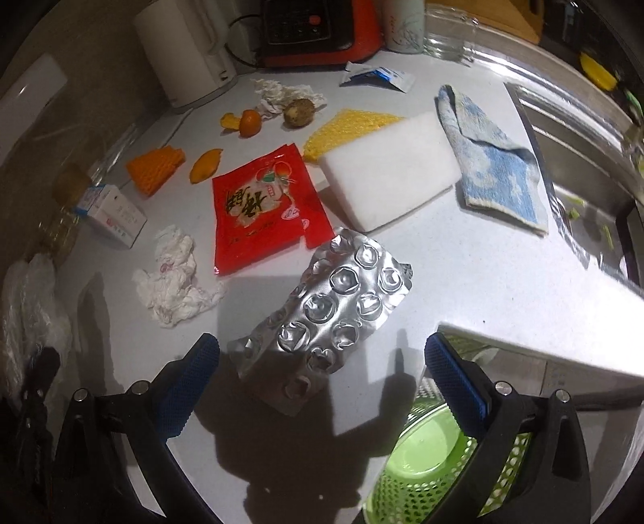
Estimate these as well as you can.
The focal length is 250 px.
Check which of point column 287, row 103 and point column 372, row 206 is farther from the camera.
point column 287, row 103

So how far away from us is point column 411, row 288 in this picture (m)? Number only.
0.154

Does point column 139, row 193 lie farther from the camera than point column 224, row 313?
Yep.

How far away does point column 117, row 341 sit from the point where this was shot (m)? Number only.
0.172

